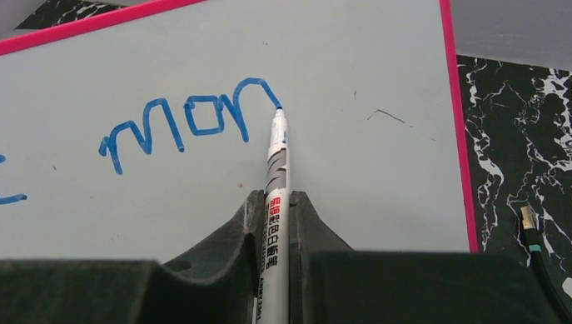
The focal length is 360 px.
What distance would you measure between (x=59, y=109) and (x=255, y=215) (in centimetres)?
11.2

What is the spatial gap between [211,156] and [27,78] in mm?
85

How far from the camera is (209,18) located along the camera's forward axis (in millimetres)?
162

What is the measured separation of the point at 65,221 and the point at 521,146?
43.0cm

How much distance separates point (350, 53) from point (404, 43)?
1.09 inches

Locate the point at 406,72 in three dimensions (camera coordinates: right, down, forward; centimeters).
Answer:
(6.1, -4.5, 17.8)

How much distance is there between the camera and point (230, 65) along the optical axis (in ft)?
0.553

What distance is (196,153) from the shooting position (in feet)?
0.581

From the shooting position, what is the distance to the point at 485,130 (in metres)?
0.408

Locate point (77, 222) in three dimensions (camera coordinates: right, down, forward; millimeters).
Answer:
(-103, 30, 180)

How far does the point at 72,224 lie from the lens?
18.0 cm

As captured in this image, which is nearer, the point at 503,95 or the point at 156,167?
the point at 156,167

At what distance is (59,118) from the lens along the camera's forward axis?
0.540 ft

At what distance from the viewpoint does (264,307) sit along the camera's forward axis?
10.3 cm

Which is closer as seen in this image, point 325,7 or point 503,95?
point 325,7

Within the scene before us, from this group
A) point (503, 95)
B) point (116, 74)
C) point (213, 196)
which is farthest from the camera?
point (503, 95)

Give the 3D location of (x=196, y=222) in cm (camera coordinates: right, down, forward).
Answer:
(-4.6, 3.1, 18.8)

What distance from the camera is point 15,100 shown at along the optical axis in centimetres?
16.0

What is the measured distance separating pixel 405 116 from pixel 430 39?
3.9cm

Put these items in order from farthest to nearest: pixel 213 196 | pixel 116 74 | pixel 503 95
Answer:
pixel 503 95 → pixel 213 196 → pixel 116 74

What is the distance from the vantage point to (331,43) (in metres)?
0.171

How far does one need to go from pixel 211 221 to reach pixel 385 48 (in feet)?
0.404
